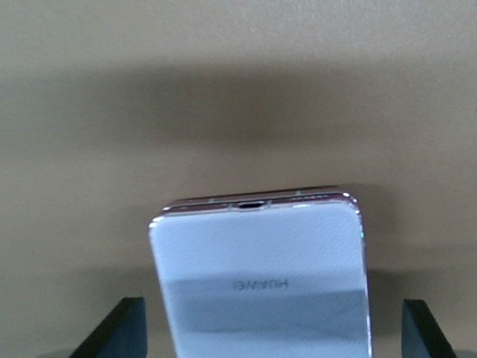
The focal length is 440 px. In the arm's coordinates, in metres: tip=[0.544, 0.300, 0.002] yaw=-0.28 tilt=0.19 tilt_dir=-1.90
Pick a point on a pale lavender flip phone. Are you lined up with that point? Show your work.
Pale lavender flip phone: at (265, 296)
Spot straight below the gripper: (274, 309)
Offset right in the picture: about -0.002 m
Offset up in the picture: about 0.011 m
Picture right, in the arm's axes = (cos(yaw), sin(yaw)) = (cos(-0.28), sin(-0.28)) = (0.961, -0.276)
Picture up, in the arm's axes = (-sin(yaw), cos(yaw)) = (0.276, 0.961)
Move = offset right * picture right + offset up * picture up = -0.002 * (0.961, -0.276) + 0.011 * (0.276, 0.961) = (0.001, 0.011) m
Goal = tip + move = (0.544, 0.300) + (0.001, 0.011) = (0.545, 0.311) m
Length of the move = sqrt(0.001^2 + 0.011^2) = 0.011 m
Lined up (within 0.02 m)? 0.011 < 0.02, so yes
